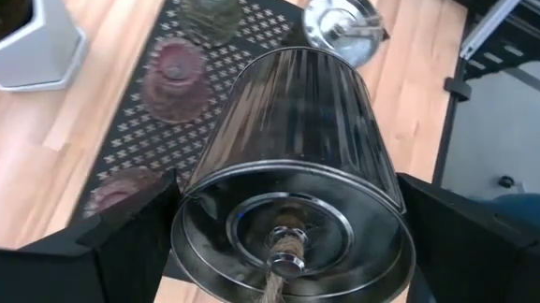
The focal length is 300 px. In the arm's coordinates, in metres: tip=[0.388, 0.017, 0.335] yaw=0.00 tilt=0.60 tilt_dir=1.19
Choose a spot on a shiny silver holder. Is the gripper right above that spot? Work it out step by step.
Shiny silver holder: pixel (292, 154)
Where the gripper would land: (289, 190)
Error right in the picture ~ -0.010 m
Error up in the picture ~ 0.008 m
Picture right, in the arm's axes = (cos(yaw), sin(yaw)) = (cos(0.00), sin(0.00)) = (1.000, 0.000)
Picture up, in the arm's axes = (-sin(yaw), cos(yaw)) = (0.000, 1.000)
Move = error right * picture right + error up * picture up = -0.010 * (1.000, 0.000) + 0.008 * (0.000, 1.000) = (-0.010, 0.008) m
Goal = tip + move = (0.388, 0.017) + (-0.010, 0.008) = (0.378, 0.025) m
Distance to move = sqrt((-0.010)**2 + 0.008**2) = 0.013 m
Lined up (within 0.02 m)? 0.013 < 0.02, so yes
